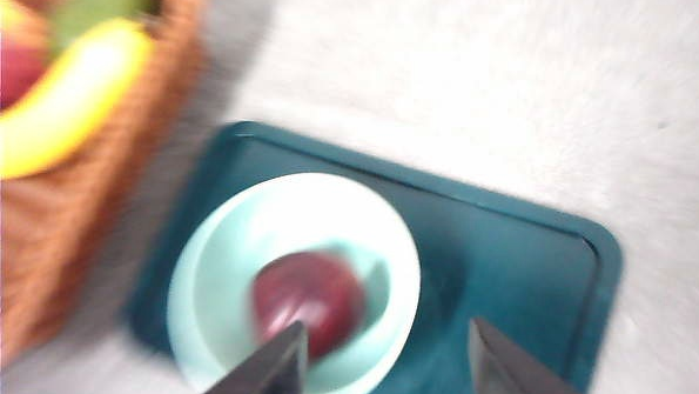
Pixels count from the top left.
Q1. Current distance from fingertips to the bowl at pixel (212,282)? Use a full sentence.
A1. The bowl is located 18.2 cm from the end effector's fingertips.

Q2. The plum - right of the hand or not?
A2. no

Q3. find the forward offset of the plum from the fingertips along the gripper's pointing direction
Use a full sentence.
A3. Depth-wise, along the approach, the plum lies in front of the fingers by 11.6 cm.

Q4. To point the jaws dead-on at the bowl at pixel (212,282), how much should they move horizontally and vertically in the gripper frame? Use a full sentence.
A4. The in-plane displacement from the gripper axis to the bowl at pixel (212,282) amounts to 9.2 cm to the left and 6.5 cm down.

